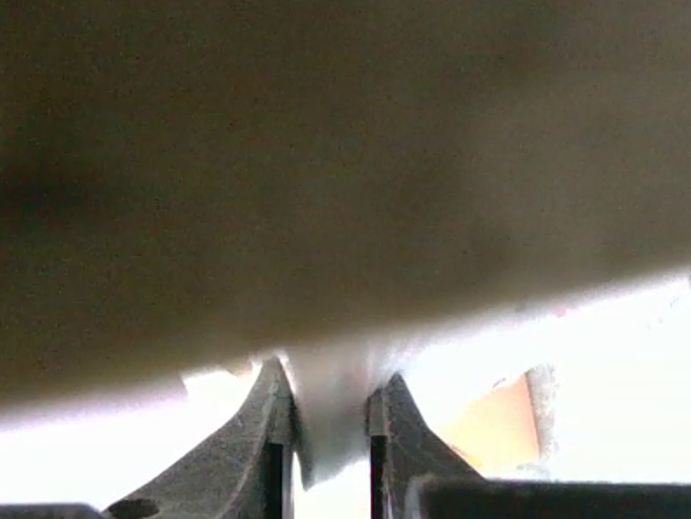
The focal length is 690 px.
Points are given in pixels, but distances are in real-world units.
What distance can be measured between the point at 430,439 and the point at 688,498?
0.219 feet

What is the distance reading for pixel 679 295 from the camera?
321mm

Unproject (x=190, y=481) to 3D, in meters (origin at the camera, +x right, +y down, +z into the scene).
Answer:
(-0.018, 0.026, 0.078)

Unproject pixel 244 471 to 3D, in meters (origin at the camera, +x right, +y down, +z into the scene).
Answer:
(-0.012, 0.026, 0.082)

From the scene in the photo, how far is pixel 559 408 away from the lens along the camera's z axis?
427mm

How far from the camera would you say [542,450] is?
453mm

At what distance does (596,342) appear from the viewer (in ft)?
1.26

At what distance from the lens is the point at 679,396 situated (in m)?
0.33

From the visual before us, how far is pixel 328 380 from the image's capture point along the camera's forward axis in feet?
0.44

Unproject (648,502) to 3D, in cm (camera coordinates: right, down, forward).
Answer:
(1.6, 1.2, 3.4)

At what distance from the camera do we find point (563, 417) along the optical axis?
0.43 meters

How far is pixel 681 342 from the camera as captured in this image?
0.32m

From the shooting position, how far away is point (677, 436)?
0.34 metres
